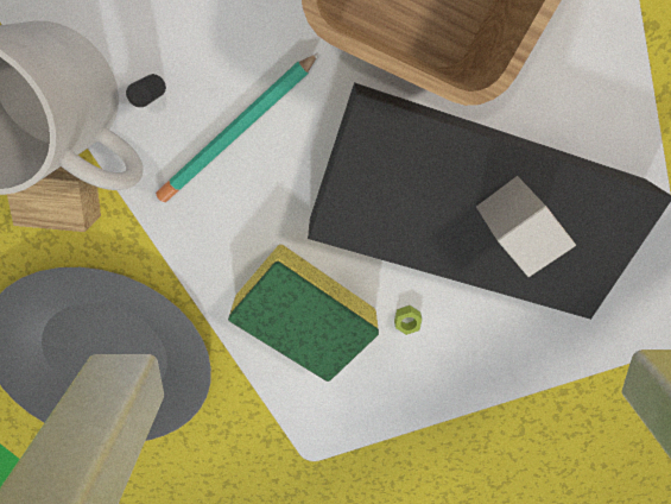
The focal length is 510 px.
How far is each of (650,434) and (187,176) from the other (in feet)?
1.511

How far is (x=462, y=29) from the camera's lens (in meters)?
0.303

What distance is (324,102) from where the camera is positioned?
0.326m

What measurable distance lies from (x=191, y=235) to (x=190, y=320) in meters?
0.077

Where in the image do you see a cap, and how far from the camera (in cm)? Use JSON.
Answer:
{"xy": [145, 90], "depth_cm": 29.3}

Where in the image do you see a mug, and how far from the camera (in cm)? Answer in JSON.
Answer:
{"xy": [14, 117], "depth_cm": 32.6}

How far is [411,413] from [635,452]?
0.218 m

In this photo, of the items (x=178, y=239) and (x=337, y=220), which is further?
(x=178, y=239)

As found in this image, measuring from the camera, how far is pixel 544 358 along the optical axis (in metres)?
0.425

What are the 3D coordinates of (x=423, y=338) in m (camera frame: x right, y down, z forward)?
(0.071, 0.070, 0.415)

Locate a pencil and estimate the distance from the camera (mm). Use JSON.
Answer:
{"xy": [236, 127], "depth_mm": 325}

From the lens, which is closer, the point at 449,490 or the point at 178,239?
the point at 178,239

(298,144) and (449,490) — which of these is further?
(449,490)

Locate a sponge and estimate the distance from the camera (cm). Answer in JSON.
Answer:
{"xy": [304, 314], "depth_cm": 36.5}

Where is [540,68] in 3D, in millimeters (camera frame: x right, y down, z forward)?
(128, -114, 317)

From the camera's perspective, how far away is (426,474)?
1.620 feet

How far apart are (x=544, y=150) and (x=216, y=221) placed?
0.739ft

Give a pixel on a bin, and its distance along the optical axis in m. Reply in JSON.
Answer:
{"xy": [437, 18], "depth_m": 0.301}

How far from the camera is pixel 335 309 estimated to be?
0.363 metres

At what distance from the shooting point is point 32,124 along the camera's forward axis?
1.076ft

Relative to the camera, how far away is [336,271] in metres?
0.386

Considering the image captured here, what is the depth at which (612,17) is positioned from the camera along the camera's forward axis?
0.996 feet

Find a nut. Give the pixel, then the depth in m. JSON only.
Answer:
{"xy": [411, 325], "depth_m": 0.404}
